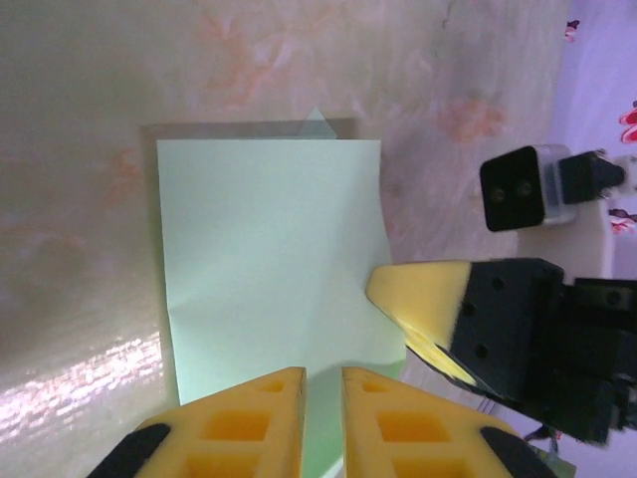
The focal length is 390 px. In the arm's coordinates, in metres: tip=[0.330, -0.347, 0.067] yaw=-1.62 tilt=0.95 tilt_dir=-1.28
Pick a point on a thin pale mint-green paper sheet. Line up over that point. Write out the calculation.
Thin pale mint-green paper sheet: at (275, 239)
Going straight down, the gripper lands at: (198, 308)
Offset right in the image ≈ 0.032 m
Offset up in the image ≈ 0.017 m
Image right, in the arm's axes = (cos(yaw), sin(yaw)) = (cos(-1.62), sin(-1.62)) = (-0.049, -0.999)
Image up, in the arm's axes = (-sin(yaw), cos(yaw)) = (0.999, -0.049)
Move = offset right · image right + offset up · image up = 0.032 · (-0.049, -0.999) + 0.017 · (0.999, -0.049) = (0.015, -0.033) m
New position = tip + move = (0.330, -0.347) + (0.015, -0.033) = (0.345, -0.380) m
Distance to move = √(0.015² + (-0.033)²) = 0.036 m
Lined up already (within 0.02 m)? 0.036 ≥ 0.02, so no
